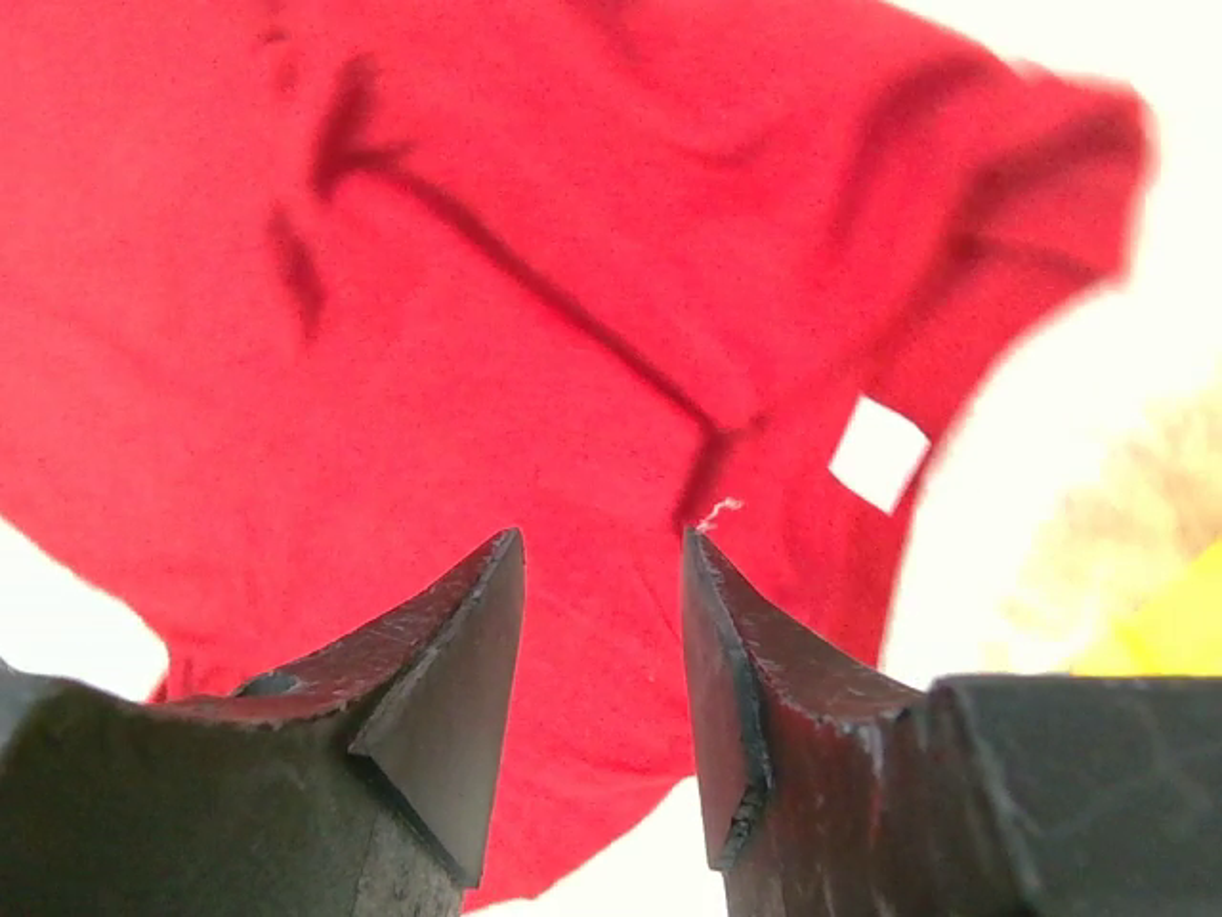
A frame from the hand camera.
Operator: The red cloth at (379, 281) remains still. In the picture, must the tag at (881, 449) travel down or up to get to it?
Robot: up
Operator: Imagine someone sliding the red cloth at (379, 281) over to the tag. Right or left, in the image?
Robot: right
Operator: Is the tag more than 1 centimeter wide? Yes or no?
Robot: yes
